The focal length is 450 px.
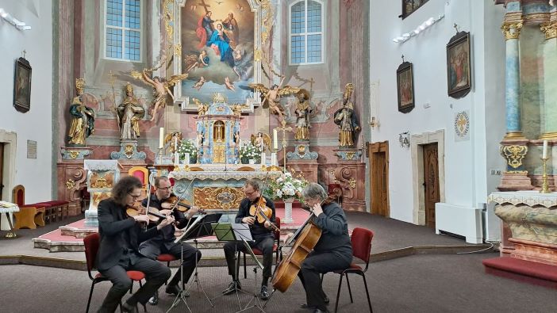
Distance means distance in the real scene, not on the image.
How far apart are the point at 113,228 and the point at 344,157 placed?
11.5 meters

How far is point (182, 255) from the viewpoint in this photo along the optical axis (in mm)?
5340

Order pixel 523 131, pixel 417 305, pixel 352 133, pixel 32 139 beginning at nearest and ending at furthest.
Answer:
1. pixel 417 305
2. pixel 523 131
3. pixel 32 139
4. pixel 352 133

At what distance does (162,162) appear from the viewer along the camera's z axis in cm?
1439

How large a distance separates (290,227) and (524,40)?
5.64m

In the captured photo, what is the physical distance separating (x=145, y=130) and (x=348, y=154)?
695 cm

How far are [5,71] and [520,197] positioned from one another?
36.2 feet

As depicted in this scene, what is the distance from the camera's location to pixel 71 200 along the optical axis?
1377 cm

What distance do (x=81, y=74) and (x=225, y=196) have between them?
817cm

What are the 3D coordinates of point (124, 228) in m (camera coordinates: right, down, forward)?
(-1.43, 0.67, 4.22)

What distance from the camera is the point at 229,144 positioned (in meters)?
10.7

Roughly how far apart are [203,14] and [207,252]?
10412 millimetres

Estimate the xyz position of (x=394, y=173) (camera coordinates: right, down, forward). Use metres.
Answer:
(3.30, 0.47, 12.90)

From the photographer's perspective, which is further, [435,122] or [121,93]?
[121,93]

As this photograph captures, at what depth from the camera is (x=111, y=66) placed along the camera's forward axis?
15.4 meters

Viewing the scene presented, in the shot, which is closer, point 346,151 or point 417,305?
point 417,305

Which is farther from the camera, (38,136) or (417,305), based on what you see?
(38,136)

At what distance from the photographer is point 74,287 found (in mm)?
6031

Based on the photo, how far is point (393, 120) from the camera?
12961mm

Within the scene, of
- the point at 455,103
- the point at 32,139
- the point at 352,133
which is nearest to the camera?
the point at 455,103

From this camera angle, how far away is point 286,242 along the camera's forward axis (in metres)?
4.93

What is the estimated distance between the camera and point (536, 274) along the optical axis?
20.0ft

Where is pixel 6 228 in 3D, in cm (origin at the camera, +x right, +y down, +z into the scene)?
(-630, 167, 1054)
